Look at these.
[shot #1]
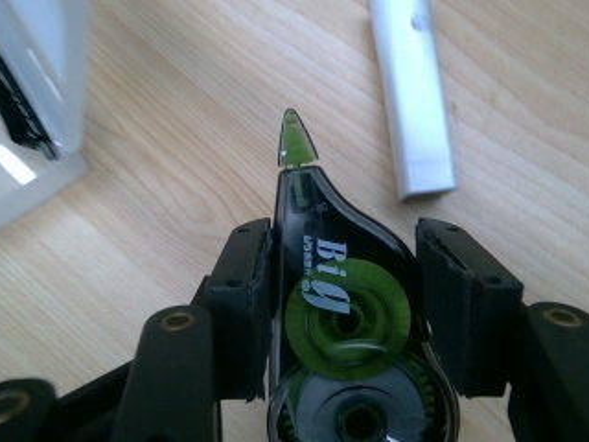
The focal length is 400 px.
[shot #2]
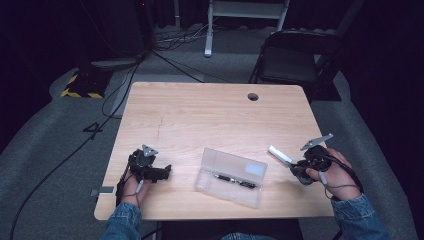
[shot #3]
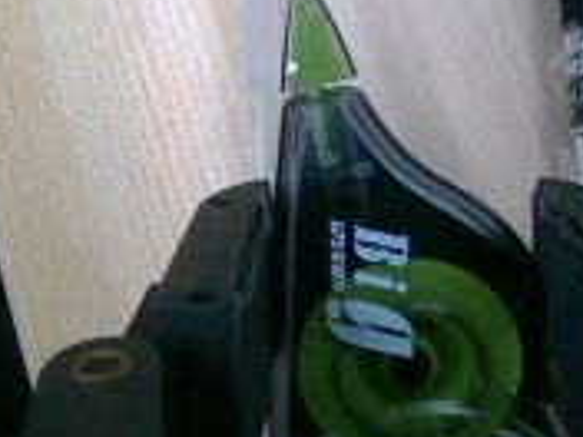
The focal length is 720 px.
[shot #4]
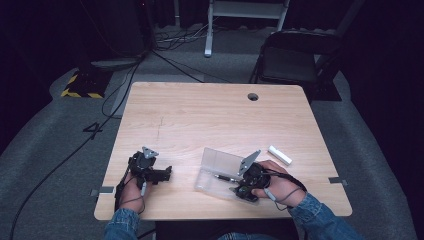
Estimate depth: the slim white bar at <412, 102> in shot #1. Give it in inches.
around 6.0 inches

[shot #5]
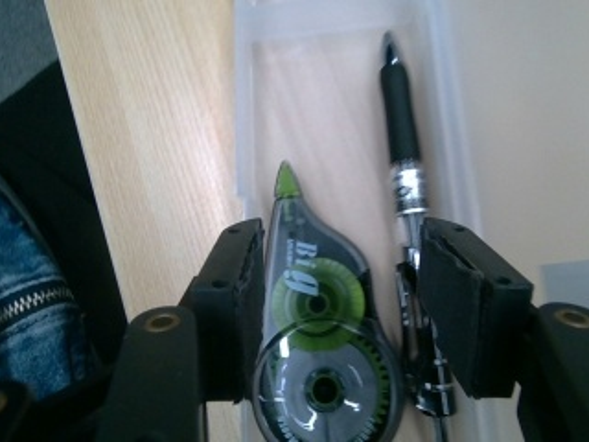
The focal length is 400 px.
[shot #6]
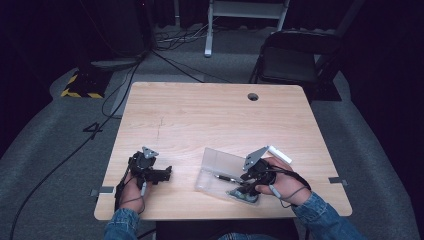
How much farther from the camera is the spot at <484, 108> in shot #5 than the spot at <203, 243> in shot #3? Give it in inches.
2.6 inches

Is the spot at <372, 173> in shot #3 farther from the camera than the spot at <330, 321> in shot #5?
no

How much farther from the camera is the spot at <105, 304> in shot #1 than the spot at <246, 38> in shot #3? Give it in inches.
1.1 inches

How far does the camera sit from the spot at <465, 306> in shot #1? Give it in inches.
around 2.9 inches

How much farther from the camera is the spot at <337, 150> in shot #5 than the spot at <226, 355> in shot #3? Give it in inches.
3.3 inches

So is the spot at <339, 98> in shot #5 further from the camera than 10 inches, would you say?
no

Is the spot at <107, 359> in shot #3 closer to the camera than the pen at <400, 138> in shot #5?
yes

